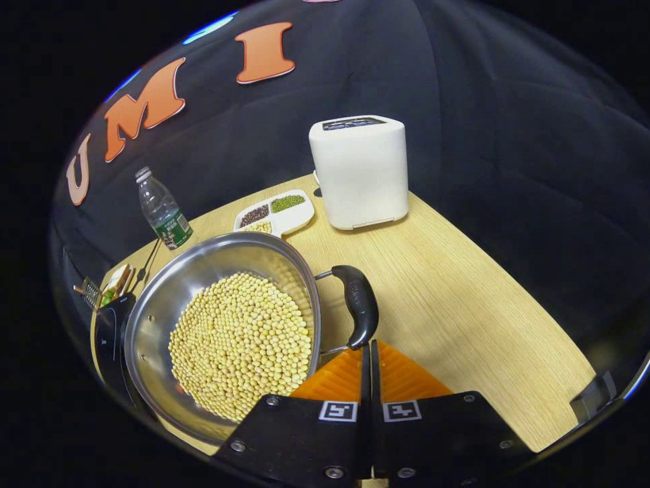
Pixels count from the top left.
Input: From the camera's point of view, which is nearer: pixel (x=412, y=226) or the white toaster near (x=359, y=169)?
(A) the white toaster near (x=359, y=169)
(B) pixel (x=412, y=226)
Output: A
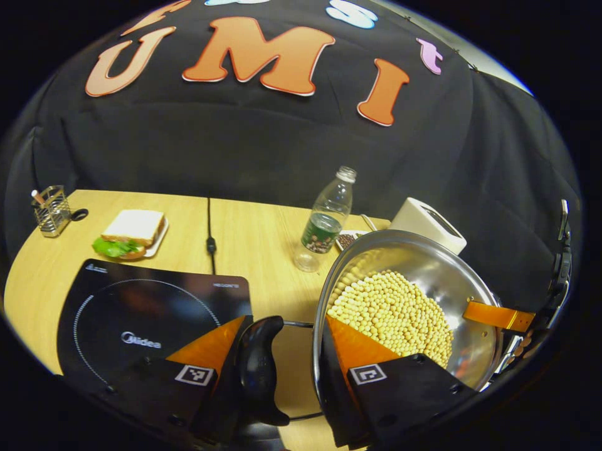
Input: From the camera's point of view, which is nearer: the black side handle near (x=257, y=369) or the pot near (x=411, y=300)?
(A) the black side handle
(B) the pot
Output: A
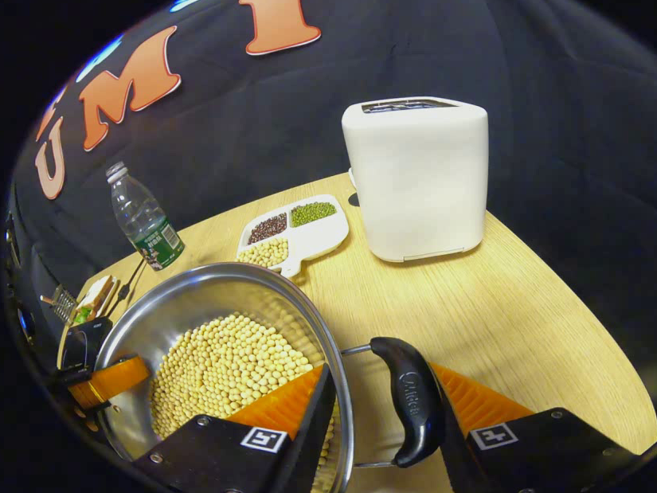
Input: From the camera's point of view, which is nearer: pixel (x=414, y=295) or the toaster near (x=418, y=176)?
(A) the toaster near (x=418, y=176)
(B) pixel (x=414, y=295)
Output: A
